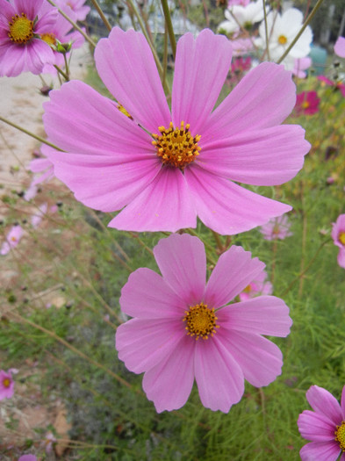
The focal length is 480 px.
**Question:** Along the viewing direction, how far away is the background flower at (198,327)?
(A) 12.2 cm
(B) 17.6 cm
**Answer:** B

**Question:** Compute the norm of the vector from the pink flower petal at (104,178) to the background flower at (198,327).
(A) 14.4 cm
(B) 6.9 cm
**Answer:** B

